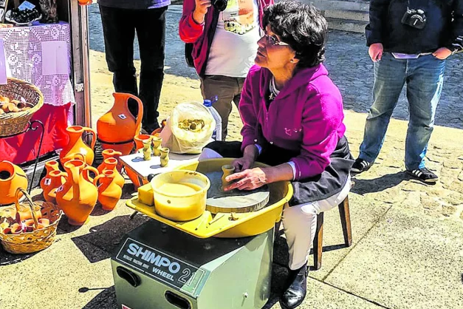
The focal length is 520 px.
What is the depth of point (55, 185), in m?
3.34
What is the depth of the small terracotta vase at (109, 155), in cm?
355.7
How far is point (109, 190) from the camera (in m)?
3.43
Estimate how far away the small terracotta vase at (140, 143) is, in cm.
357.9
